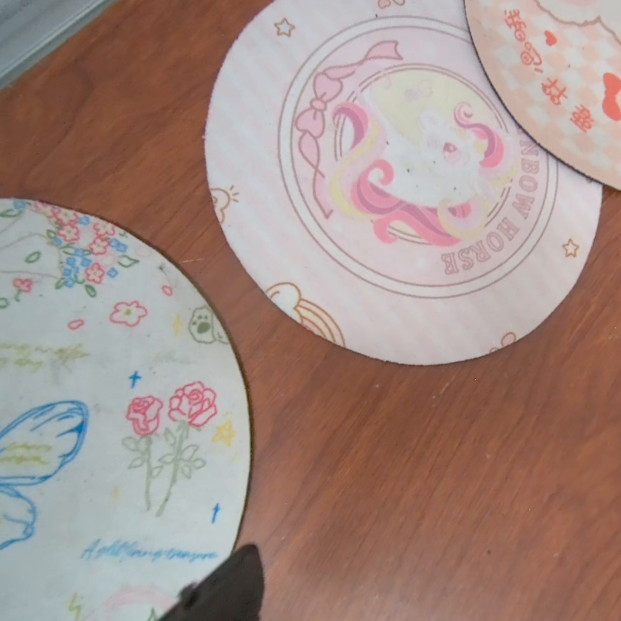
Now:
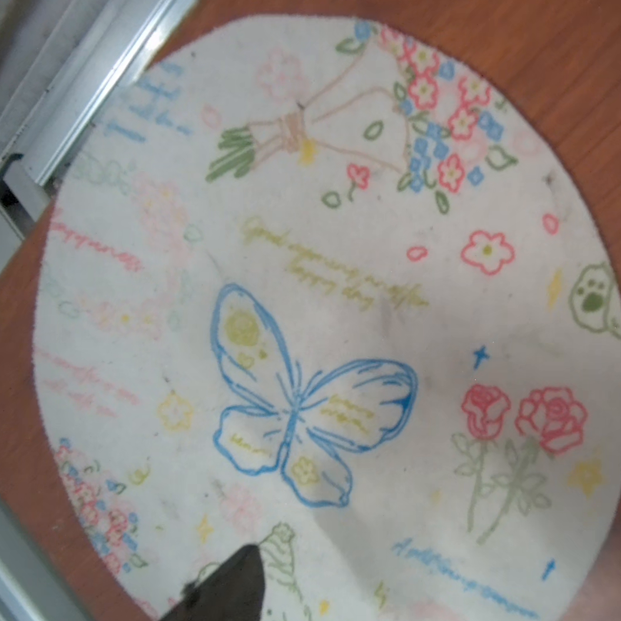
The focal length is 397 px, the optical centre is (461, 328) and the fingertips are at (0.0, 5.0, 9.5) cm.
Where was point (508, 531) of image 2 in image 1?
[178, 496]
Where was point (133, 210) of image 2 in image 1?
out of view
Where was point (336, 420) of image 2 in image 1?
[15, 463]
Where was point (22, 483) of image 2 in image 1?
out of view
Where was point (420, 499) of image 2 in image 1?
[102, 501]
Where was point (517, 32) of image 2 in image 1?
[129, 199]
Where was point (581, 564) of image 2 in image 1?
[238, 498]
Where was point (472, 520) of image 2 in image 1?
[149, 500]
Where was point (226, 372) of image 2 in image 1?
out of view
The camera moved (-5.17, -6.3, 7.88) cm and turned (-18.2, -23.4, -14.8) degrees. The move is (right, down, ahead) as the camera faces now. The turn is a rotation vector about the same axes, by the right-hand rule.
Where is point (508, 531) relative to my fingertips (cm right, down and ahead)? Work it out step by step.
In image 1: (178, 496)
Lens distortion: small
Corrected for the turn = (178, 496) rotated by (18.2, 23.4, 14.8) degrees = (372, 303)
Shift in y = 303 - 531 = -228 px
Pixels from centre = 303 - 328 = -25 px
Depth = (focal length × move down - pixels from centre × move ahead) / shift = (397 × (-6.3) - (-25) × 7.88) / (-228) = (-2501.1 - (-197)) / (-228) = -2304.1 / (-228) = 10.1 cm
Right of the camera ≈ 1.2 cm
Down from the camera ≈ 4.8 cm
Offset = (right, down, depth) - fingertips = (1.2, 4.8, 10.1) - (0.0, 5.0, 9.5) = (1.2, -0.2, 0.6) cm
Would the fingertips close on that exact spot? maybe
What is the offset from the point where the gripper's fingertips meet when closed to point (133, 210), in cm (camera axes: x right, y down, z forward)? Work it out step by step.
In image 1: out of view, so can't triangulate
Estimated depth ≈ 10.5 cm
Right of the camera ≈ -8.7 cm
Down from the camera ≈ -2.9 cm
Offset = (right, down, depth) - fingertips = (-8.7, -2.9, 10.5) - (0.0, 5.0, 9.5) = (-8.7, -7.9, 1.0) cm
Would the fingertips close on that exact spot? no
